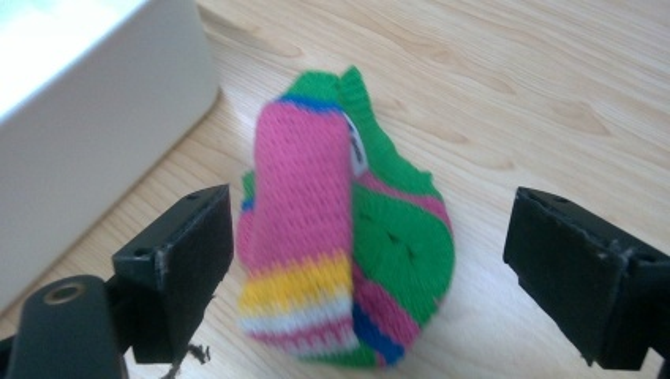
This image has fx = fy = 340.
**What's the range from the camera to the surface at (x=357, y=161)? Use a full sentence.**
The distance from the camera to the surface at (x=357, y=161) is 18.7 centimetres.

**Is the surface at (x=416, y=76) less than 10 centimetres out from the lens? Write 1 for yes and 0 for no.**
0

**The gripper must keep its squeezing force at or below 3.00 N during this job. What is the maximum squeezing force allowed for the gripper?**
The maximum squeezing force allowed is 3.00 N.

**hey which is further back, the surface at (x=380, y=278) or the striped knit sock seen at (x=332, y=237)
Use a full sentence.**
Between the surface at (x=380, y=278) and the striped knit sock seen at (x=332, y=237), the greater distance from the camera belongs to the surface at (x=380, y=278).

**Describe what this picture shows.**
A colorful striped knitted item lies on a light wood-grain surface between two black gripper jaws, with a white container nearby.

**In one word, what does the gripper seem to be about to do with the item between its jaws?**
Grasping

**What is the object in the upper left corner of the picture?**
It is a white box-like container.

